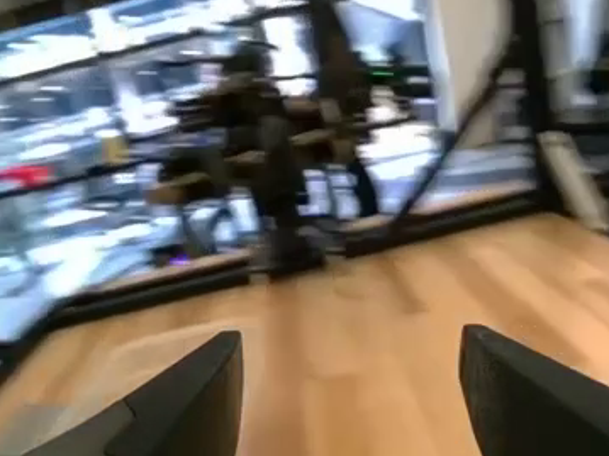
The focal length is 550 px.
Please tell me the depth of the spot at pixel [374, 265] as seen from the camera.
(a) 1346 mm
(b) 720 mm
b

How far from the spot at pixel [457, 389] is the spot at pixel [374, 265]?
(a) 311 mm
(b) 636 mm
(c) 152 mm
a

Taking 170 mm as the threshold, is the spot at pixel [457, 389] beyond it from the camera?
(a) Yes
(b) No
a

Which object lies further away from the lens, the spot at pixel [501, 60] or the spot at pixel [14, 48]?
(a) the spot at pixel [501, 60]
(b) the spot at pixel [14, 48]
b

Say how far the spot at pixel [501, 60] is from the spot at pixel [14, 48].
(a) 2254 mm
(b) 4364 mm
b

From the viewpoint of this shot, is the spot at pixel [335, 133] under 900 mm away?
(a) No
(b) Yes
b

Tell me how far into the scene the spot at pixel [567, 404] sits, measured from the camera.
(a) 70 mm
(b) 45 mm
a

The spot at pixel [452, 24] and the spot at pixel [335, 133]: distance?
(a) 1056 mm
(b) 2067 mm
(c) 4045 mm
c

